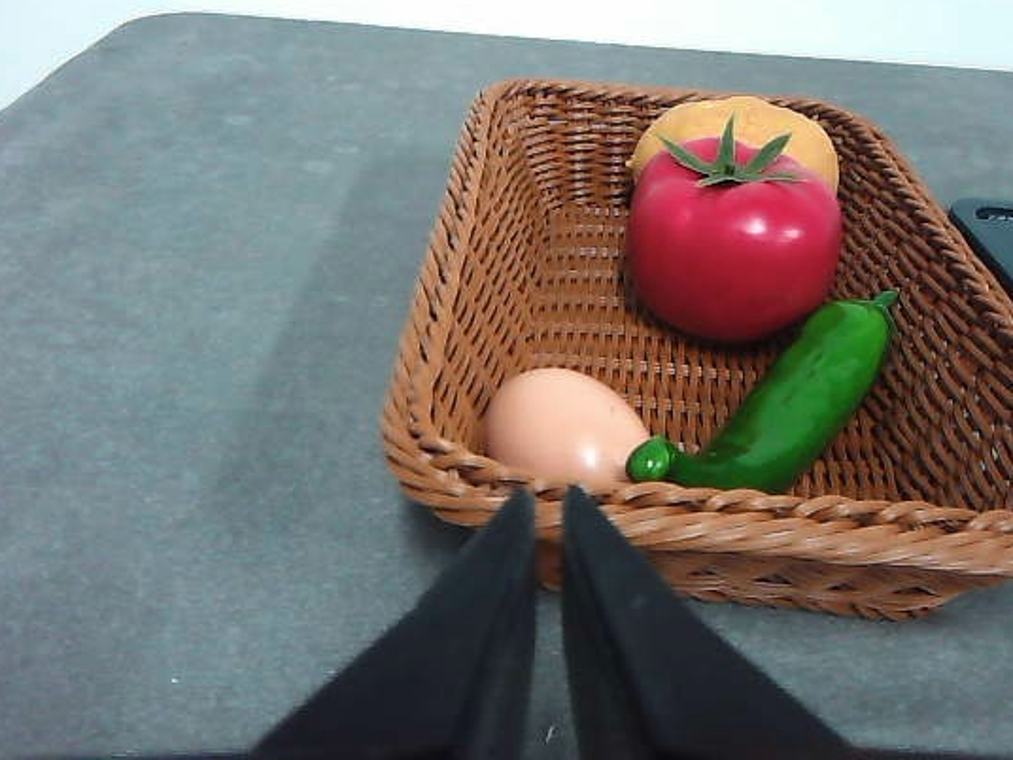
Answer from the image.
[request] To move the tomato at (736, 244) off the picture by the shortest route, should it be slid right or left?
[reply] right
[request] Sweeping sideways from the photo's centre, which direction gets you to the edge without ever passing the tomato at (736, 244), left or right?
[reply] left
[request] Counting objects from the left edge of the photo, would the green pepper at (792, 401) be counted before the pale egg at (566, 428)?
[reply] no
[request] Looking at this photo, which side of the pale egg at (566, 428) holds the green pepper at (792, 401), right or left?
[reply] right
